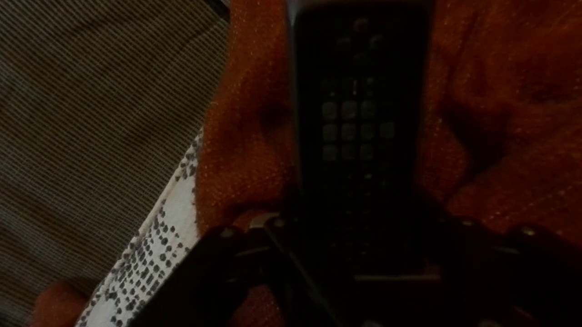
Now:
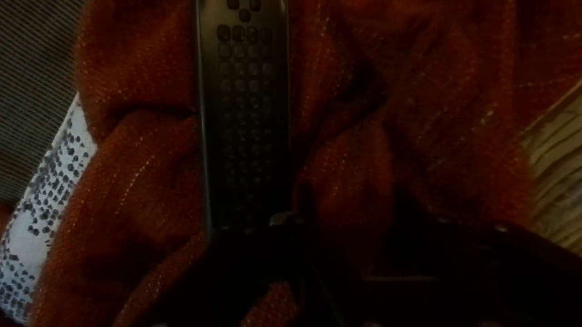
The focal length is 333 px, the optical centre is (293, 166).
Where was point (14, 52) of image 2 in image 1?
[100, 138]
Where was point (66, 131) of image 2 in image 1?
[157, 219]
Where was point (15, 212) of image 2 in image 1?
[93, 299]
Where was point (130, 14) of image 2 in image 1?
[253, 122]
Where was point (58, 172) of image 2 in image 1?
[148, 261]
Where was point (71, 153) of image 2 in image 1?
[164, 243]
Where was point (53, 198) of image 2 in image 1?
[141, 288]
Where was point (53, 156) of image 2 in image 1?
[142, 244]
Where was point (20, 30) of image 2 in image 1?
[108, 120]
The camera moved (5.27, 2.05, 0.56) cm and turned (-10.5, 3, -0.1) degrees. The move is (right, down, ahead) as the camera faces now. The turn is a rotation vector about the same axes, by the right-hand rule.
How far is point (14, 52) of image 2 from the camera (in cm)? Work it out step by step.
Match in image 1: (100, 138)
Lens distortion: small
With the camera's turn undone = (100, 138) rotated by (10.5, -3, 0.1) degrees = (69, 72)
Parallax in x = 69 - 14 = 55 px
Pixels from centre = 69 - 293 = -224 px
Depth = (focal length * move right - pixels from centre * move ahead) / parallax = (333 * 5.27 - (-224) * 0.56) / 55 = (1754.91 - (-125.44)) / 55 = 1880.35 / 55 = 34.2 cm
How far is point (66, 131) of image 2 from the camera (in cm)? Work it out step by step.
Match in image 1: (157, 219)
Lens distortion: small
With the camera's turn undone = (157, 219) rotated by (10.5, -3, 0.1) degrees = (138, 158)
Parallax in x = 138 - 66 = 72 px
Pixels from centre = 138 - 293 = -155 px
Depth = (focal length * move right - pixels from centre * move ahead) / parallax = (333 * 5.27 - (-155) * 0.56) / 72 = (1754.91 - (-86.8)) / 72 = 1841.71 / 72 = 25.6 cm
